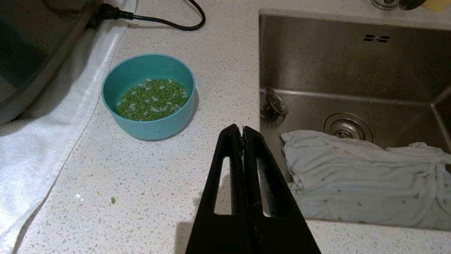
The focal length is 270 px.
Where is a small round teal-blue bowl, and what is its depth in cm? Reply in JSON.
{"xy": [153, 65], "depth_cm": 35.7}
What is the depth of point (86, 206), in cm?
30.5
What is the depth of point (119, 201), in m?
0.309
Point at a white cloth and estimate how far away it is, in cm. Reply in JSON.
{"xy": [362, 183], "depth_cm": 55.3}
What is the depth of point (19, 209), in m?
0.298
